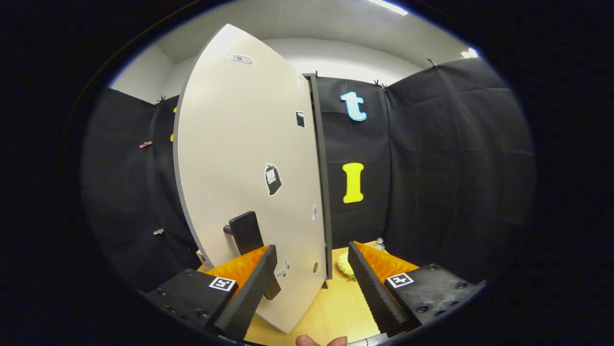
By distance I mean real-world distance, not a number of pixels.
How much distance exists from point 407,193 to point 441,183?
29.8cm

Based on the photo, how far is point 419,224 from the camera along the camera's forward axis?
0.84 meters

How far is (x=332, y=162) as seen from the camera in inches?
40.79

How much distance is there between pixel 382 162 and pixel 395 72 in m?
1.13

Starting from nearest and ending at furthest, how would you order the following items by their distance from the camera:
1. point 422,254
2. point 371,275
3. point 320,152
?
point 371,275 → point 320,152 → point 422,254

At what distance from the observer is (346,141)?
1034 millimetres

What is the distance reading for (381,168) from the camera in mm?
1088

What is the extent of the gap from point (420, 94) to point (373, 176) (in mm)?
771

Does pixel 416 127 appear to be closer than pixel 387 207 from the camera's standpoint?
Yes

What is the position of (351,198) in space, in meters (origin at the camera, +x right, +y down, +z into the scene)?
(0.291, 0.158, 1.087)

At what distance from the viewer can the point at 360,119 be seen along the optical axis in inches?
40.33

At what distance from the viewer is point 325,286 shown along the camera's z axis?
1.773ft

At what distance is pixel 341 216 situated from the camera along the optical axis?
3.588ft

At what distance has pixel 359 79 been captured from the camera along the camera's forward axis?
100.2 centimetres

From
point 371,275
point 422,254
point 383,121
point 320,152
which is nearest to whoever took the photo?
point 371,275

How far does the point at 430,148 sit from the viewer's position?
737mm

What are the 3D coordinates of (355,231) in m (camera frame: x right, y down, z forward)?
(0.352, 0.464, 1.130)

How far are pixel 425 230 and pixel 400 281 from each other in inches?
41.73

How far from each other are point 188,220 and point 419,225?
1170 millimetres

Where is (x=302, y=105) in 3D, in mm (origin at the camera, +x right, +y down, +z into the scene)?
(-20, -208, 350)

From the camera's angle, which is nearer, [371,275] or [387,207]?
[371,275]

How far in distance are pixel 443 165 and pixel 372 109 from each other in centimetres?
70.2

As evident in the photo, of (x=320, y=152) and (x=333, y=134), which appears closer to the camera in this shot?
(x=320, y=152)
